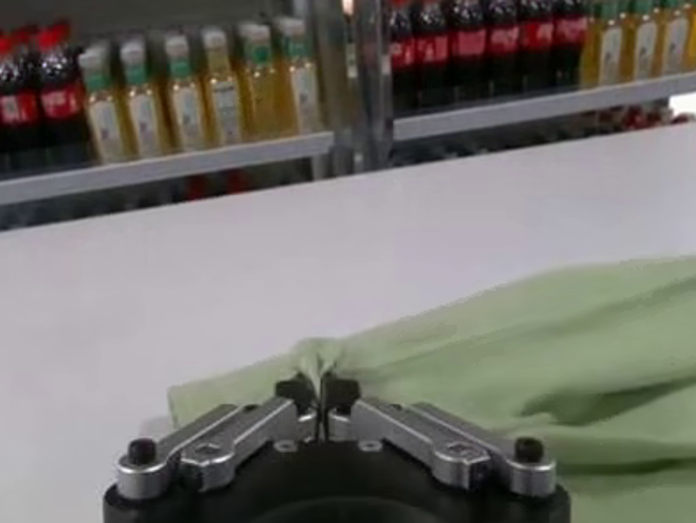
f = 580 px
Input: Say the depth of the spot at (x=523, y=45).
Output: 45.7 inches
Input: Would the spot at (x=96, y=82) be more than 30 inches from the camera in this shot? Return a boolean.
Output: True
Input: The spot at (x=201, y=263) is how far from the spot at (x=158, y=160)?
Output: 26.1 inches
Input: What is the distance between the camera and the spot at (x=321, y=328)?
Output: 13.1 inches
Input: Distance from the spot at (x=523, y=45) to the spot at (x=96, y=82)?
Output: 31.9 inches
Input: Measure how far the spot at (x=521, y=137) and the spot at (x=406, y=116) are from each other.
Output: 17.8 inches
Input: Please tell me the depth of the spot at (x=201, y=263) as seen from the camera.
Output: 16.7 inches
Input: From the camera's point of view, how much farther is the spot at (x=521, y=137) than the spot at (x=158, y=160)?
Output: 17.4 inches
